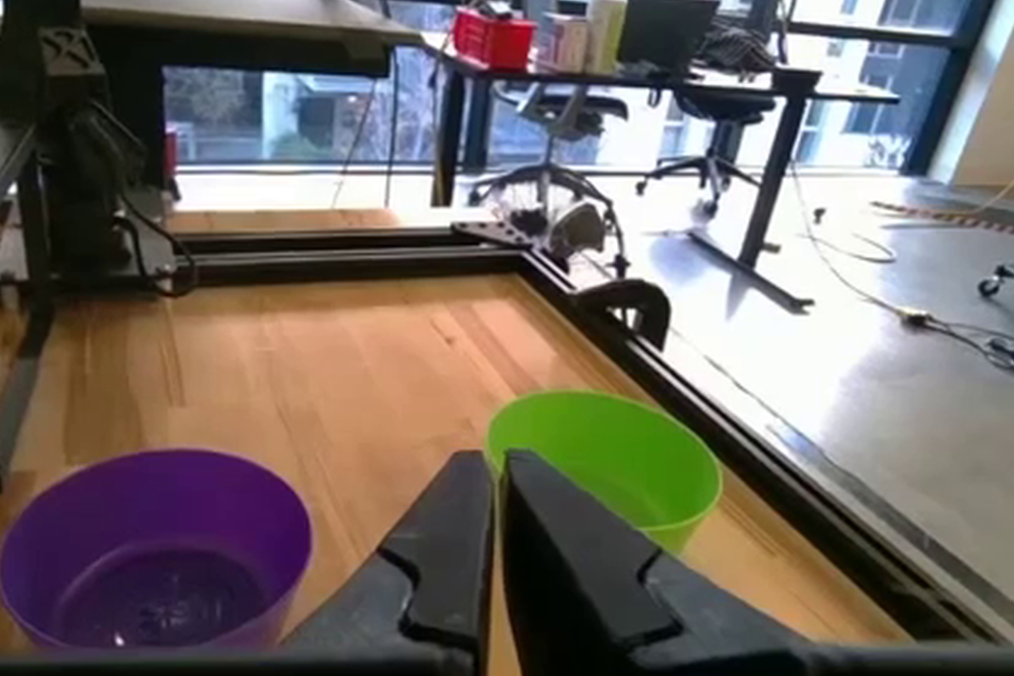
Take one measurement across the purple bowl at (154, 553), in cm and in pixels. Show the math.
True size ≈ 11.8 cm
Opposite edges: (1, 549), (310, 549)
Size in pixels = 310 - 1 = 309 px
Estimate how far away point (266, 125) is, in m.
3.41
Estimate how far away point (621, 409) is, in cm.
44.4
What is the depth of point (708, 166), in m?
4.03
